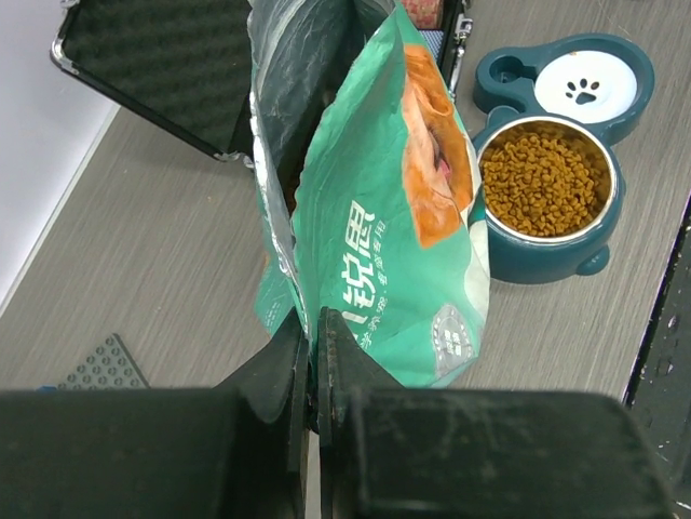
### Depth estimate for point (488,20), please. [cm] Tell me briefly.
From where the picture was taken, point (488,20) is about 55.7 centimeters away.

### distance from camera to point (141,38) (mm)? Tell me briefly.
The camera is separated from point (141,38) by 467 millimeters.

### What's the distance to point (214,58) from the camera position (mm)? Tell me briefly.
In this image, the depth of point (214,58) is roughly 528 millimeters.

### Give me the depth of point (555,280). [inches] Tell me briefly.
Along the camera's viewing axis, point (555,280) is 17.7 inches out.

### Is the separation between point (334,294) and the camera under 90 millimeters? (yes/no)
No.

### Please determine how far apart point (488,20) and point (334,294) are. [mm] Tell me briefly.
The real-world distance between point (488,20) and point (334,294) is approximately 528 millimeters.

